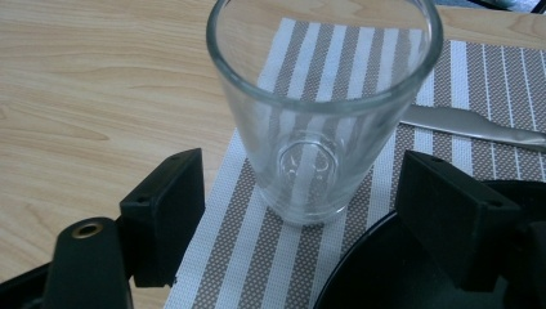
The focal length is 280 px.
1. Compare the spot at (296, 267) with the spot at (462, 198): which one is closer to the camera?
The spot at (462, 198).
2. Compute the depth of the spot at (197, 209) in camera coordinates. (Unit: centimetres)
9.4 cm.
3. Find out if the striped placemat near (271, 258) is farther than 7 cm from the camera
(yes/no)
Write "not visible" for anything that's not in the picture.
Yes.
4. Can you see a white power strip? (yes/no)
No.
